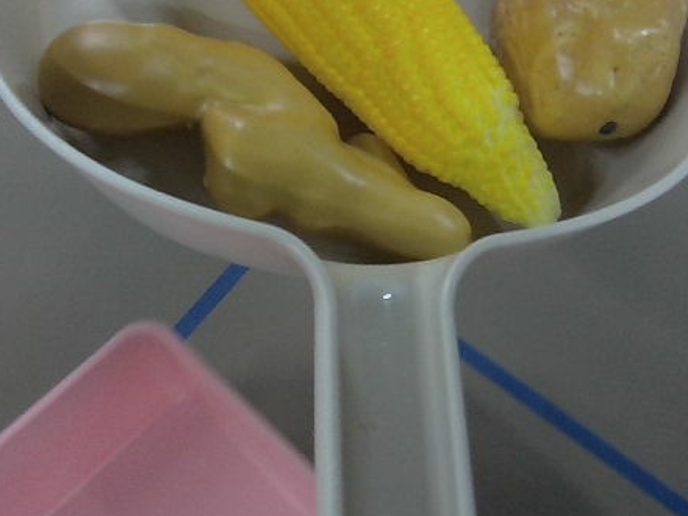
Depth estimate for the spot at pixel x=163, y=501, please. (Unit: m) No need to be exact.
0.36 meters
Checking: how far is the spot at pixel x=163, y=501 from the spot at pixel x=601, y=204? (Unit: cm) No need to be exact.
26 centimeters
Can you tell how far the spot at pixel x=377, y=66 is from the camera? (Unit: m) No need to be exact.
0.19 meters
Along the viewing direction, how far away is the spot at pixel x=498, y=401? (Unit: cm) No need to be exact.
39 centimeters
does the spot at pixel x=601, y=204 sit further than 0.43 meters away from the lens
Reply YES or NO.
NO
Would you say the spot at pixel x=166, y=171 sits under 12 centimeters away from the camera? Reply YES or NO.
NO
